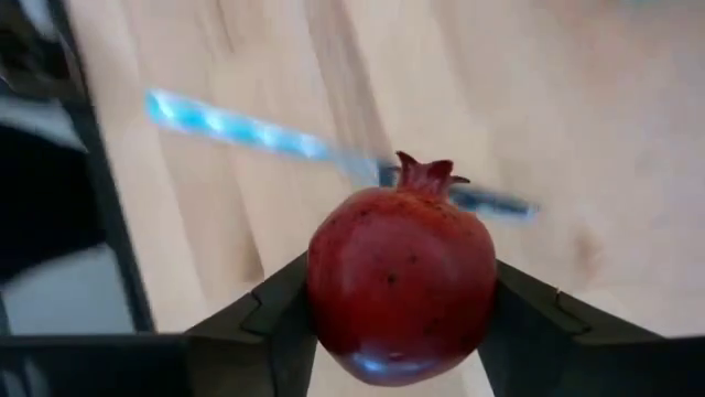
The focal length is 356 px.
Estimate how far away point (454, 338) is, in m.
0.072
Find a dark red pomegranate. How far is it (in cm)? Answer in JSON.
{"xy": [401, 284], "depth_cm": 7.1}
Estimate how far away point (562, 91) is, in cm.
16.1
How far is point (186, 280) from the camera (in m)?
0.227
